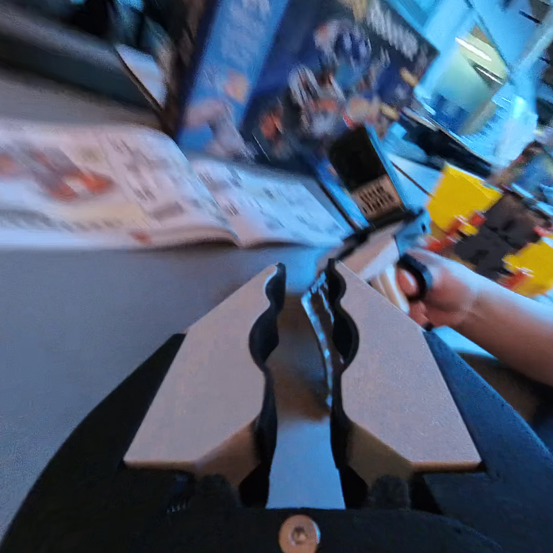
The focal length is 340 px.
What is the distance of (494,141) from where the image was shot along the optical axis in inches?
183.78

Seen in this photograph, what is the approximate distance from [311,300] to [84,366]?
122mm

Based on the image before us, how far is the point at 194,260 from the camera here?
10.67 inches

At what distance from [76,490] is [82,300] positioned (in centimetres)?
16.1

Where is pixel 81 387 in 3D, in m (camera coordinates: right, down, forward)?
(-0.089, 0.053, 0.168)

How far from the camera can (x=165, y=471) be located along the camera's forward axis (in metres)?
0.063

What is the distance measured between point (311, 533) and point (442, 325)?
12.60 inches

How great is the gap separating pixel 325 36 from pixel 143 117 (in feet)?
0.721

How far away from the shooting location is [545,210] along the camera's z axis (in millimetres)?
396

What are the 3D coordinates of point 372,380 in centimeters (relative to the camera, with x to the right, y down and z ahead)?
(2.3, 2.5, 7.7)

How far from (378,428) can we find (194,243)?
0.798 feet

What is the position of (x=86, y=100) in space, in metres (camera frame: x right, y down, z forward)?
(-0.187, -0.173, 0.380)

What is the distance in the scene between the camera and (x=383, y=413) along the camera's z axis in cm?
6.9

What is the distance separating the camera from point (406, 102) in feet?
1.689

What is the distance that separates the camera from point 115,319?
0.667 ft

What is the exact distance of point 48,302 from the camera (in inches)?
7.66

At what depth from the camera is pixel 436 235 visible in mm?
645
